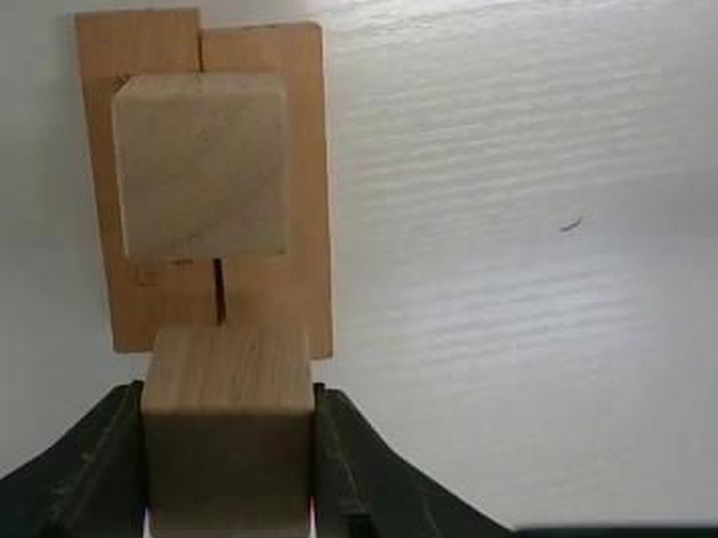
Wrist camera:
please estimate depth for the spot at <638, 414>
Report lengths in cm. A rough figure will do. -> The camera is 22 cm from the spot at <638, 414>.
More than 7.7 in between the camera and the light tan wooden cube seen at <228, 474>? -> No
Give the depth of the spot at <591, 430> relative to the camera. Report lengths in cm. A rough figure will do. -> Roughly 22 cm.
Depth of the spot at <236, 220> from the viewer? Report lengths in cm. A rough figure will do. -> Somewhere near 14 cm.
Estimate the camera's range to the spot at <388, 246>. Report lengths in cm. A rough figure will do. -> I'd say 19 cm.
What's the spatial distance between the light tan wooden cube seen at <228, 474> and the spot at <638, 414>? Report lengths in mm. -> approx 131 mm
